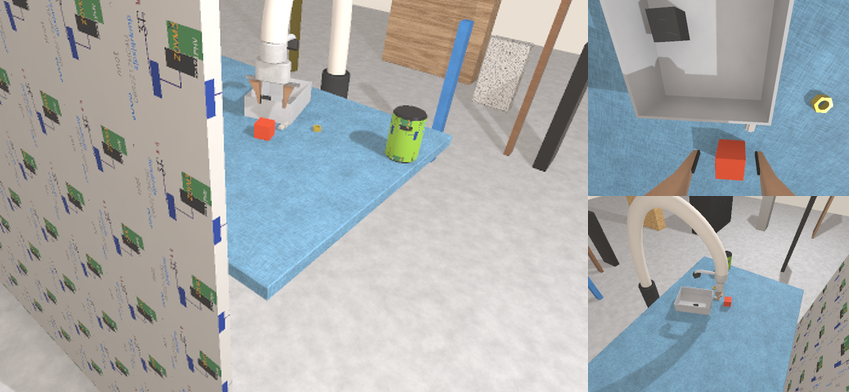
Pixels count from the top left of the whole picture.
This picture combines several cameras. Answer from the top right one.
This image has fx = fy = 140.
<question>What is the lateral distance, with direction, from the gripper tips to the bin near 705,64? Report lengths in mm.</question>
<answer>Left 27 millimetres.</answer>
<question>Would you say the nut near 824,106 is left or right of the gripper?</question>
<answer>Right.</answer>
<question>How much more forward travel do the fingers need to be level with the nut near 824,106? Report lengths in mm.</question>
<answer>Approx. 53 millimetres.</answer>
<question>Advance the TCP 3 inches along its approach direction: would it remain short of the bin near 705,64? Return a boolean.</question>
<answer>False</answer>
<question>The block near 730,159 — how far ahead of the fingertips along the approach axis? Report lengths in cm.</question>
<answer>Approx. 1.9 centimetres.</answer>
